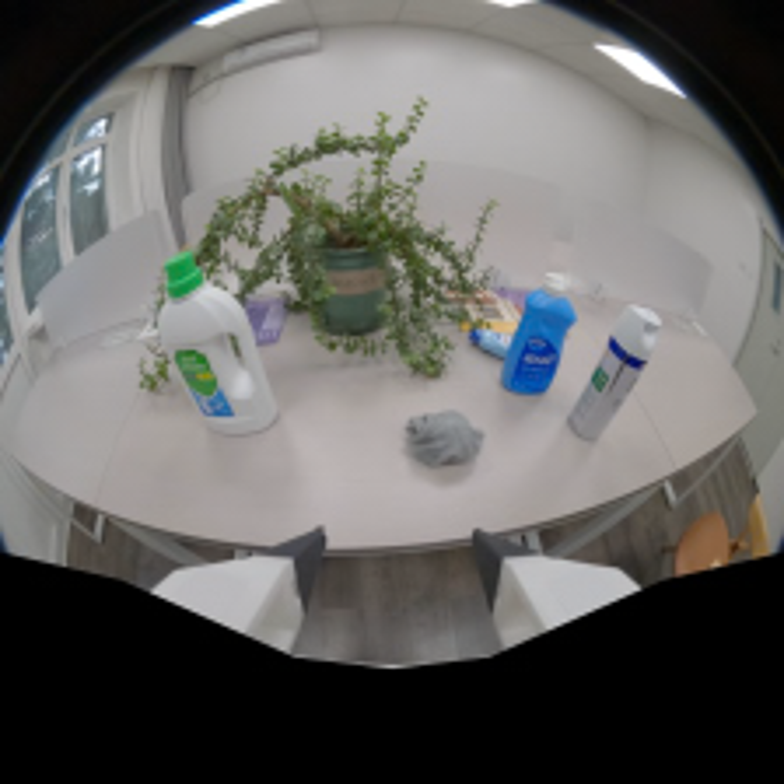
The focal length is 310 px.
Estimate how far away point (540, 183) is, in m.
0.511
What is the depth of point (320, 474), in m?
0.359
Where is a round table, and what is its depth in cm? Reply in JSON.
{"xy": [334, 481], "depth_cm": 35.4}
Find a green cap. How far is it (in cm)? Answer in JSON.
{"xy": [183, 274], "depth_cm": 23.6}
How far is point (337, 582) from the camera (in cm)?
88.3
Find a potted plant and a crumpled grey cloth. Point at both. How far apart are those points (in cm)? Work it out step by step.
Potted plant: at (351, 264), depth: about 44.3 cm
Crumpled grey cloth: at (442, 439), depth: about 34.1 cm
Difference across the image: about 28.0 cm
Depth difference = 44.3 - 34.1 = 10.2 cm
Total distance = sqrt(difference across the image^2 + depth difference^2) = sqrt(28.0^2 + 10.2^2) = 29.8 cm
